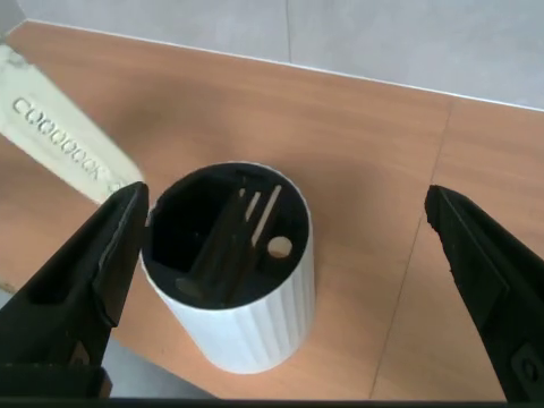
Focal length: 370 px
The distance from the camera to the white ribbed knife holder located at (241,329) is 31.5 centimeters.
Seen from the camera, the point at (330,289) lies at a depth of 48.8 centimeters.
In the depth comparison of the point at (218,354) and the point at (430,253), the closer one is the point at (218,354).
The distance between the lens and the point at (354,330) is 45.5 centimeters.
